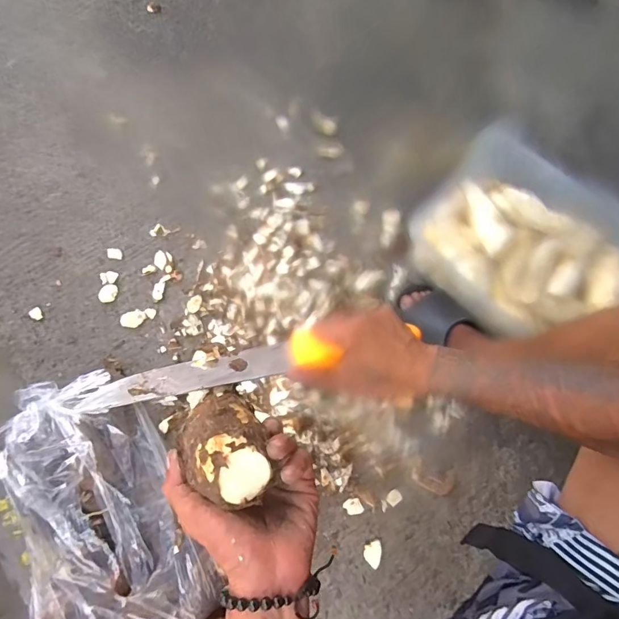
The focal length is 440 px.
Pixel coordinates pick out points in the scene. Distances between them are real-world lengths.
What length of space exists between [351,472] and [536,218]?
19.85 inches

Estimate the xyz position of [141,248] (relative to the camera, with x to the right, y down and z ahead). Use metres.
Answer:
(-0.329, -0.120, 0.853)

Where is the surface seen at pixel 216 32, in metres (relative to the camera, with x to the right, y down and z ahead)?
(-0.211, -0.625, 0.984)

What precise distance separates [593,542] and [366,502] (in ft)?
1.286

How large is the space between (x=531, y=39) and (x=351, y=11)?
465mm

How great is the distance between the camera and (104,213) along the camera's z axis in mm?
876

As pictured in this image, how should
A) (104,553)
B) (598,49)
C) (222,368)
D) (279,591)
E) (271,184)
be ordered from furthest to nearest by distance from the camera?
(598,49)
(271,184)
(104,553)
(222,368)
(279,591)

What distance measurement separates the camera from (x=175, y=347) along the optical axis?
800 millimetres

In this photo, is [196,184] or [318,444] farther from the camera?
[196,184]

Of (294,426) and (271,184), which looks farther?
(271,184)

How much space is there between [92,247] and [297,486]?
2.326ft

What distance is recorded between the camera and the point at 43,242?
0.857 meters

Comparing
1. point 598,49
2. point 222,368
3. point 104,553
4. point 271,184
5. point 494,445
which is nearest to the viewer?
point 222,368

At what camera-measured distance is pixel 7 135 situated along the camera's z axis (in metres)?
0.913

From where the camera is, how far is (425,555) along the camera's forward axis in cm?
69.9

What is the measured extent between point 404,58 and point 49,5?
83.9 centimetres

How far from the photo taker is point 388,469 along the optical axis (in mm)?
736

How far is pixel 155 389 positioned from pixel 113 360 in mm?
488

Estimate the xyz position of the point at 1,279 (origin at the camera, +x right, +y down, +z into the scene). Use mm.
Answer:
(-592, -57, 839)

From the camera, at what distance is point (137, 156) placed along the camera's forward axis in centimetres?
92.1

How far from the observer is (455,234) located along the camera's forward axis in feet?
2.550

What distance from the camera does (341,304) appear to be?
84.8 cm

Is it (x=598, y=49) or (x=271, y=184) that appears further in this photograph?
(x=598, y=49)
